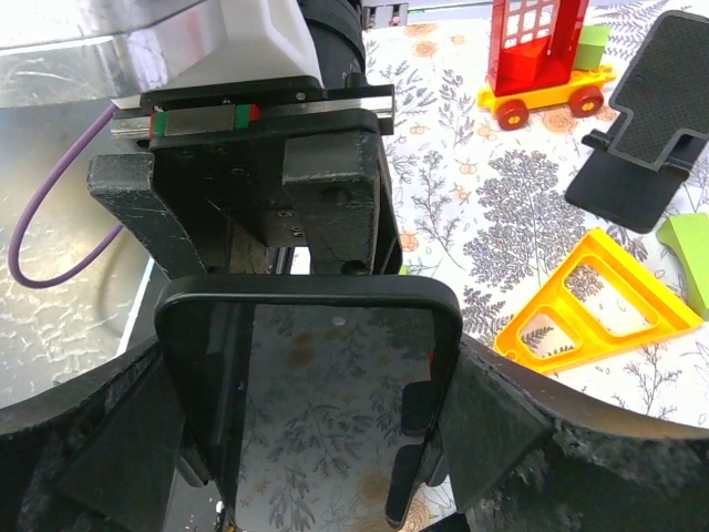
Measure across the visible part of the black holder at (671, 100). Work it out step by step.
True size ≈ 6.9 cm
Opposite edges: (618, 83), (707, 142)
Apparent size = √((707 - 618)² + (142 - 83)²) = 107 px
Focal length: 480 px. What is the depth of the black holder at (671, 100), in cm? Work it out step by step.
Distance from the camera = focal length · true size / apparent size = 480 · 6.9 / 107 = 31.0 cm
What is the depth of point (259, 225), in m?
0.161
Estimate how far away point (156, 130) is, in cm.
12.5
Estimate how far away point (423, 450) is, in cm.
13.2
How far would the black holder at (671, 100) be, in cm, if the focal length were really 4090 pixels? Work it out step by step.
Distance from the camera = focal length · true size / apparent size = 4090 · 6.9 / 107 = 263.7 cm
